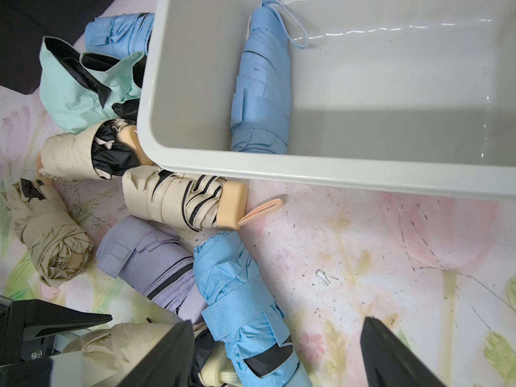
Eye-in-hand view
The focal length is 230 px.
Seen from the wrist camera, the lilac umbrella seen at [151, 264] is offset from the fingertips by 5.9 inches to the left.
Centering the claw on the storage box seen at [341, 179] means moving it 1.3 inches to the right and 1.8 inches up.
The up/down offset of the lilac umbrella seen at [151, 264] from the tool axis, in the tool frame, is 3.8 inches down.
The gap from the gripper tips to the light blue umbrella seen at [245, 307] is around 5.3 inches.
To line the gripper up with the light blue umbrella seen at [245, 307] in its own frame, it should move 1.2 inches to the left and 3.7 inches down.
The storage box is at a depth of 4.7 inches.
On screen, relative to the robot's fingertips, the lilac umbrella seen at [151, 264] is higher.
